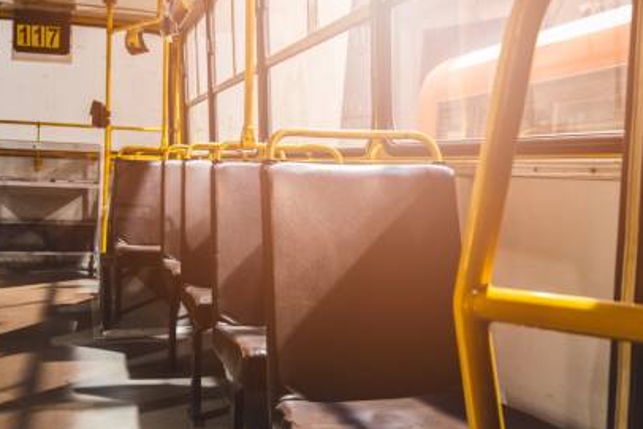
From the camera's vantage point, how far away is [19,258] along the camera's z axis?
7.34 metres

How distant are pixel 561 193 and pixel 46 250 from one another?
693 cm

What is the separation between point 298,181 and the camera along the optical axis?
67.3 inches

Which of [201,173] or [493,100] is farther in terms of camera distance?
[201,173]

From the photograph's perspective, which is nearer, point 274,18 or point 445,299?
point 445,299

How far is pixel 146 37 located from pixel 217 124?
361 centimetres

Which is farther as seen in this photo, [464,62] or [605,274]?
[464,62]

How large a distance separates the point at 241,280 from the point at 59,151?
5.76 meters

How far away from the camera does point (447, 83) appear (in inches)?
107

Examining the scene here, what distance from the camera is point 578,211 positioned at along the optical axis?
1.64 m

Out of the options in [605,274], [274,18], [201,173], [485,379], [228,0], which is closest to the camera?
[485,379]

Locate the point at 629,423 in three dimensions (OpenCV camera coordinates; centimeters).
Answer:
(33, 22, 73)

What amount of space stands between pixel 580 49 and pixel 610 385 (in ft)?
5.01

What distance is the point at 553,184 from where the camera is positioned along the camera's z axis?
67.2 inches

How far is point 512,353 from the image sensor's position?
188 cm

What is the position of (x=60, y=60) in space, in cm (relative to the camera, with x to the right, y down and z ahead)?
(-365, -215, 915)

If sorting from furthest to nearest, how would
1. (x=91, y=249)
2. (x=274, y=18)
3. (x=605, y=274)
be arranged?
(x=91, y=249) > (x=274, y=18) > (x=605, y=274)

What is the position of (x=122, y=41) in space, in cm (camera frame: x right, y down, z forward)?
(-284, -247, 938)

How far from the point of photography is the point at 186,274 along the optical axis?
10.1 ft

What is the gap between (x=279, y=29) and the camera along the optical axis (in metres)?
4.52

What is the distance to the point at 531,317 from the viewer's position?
0.63 meters

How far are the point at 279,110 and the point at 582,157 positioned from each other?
328 centimetres

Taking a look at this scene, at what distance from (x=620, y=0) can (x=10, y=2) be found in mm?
8095
